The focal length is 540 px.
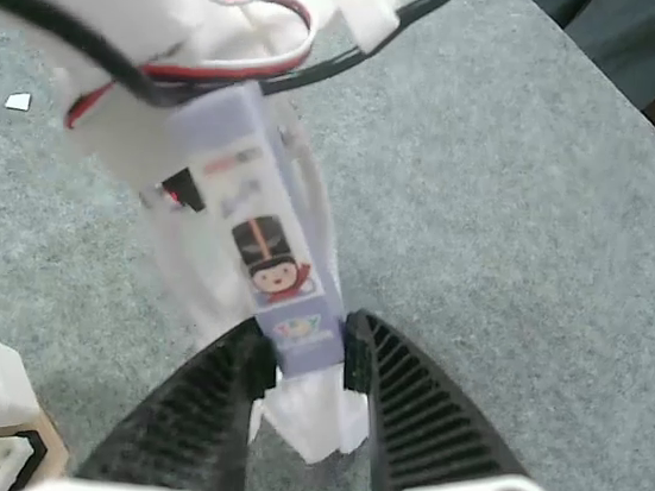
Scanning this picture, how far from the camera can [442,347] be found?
0.350 metres

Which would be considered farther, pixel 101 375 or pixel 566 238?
pixel 566 238

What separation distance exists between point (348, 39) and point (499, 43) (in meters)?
0.132

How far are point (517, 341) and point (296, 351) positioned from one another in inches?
10.48

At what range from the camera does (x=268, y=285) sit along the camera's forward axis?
12.7cm

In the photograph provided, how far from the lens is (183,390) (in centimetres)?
10.3

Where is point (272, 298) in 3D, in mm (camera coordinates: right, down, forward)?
(-13, 13, 128)

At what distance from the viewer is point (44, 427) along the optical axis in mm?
299

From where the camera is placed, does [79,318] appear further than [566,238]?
No

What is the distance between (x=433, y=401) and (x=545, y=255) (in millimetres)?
320

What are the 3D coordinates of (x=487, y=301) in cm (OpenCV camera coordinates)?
(11.0, 3.8, 36.7)

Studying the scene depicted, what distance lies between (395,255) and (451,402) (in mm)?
272

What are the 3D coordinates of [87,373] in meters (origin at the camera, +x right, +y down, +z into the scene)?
(-0.137, 0.073, 0.313)

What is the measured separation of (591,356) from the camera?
0.364m

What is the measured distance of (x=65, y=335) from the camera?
1.047 feet

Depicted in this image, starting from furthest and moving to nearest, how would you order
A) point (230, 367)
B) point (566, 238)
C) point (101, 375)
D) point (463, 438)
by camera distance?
1. point (566, 238)
2. point (101, 375)
3. point (230, 367)
4. point (463, 438)

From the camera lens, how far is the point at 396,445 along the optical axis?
91 mm

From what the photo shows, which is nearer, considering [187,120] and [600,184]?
[187,120]

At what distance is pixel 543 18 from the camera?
480mm

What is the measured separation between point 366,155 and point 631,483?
0.910 ft

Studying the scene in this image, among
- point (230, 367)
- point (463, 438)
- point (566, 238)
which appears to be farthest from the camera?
point (566, 238)

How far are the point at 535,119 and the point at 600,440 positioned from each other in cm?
24.5

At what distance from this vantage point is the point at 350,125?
1.331ft
